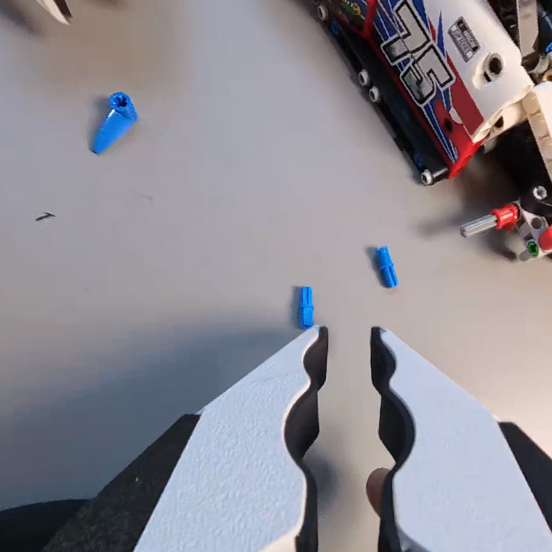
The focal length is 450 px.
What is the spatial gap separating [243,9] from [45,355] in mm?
157

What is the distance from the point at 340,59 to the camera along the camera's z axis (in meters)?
0.21

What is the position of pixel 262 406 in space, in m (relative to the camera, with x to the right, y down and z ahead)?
(-0.002, 0.029, 0.096)

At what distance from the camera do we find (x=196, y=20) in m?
0.21

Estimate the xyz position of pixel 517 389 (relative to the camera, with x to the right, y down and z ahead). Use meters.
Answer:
(0.096, 0.045, 0.160)

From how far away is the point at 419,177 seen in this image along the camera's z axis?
191 mm

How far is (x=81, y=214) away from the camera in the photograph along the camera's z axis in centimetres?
18.7

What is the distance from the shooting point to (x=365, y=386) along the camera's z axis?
16.3cm

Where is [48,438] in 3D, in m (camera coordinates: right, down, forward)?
(-0.075, 0.057, 0.160)

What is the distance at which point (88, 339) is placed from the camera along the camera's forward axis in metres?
0.17

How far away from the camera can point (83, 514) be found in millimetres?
73

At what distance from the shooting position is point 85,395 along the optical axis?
0.16 m

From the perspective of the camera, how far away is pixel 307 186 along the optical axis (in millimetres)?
190
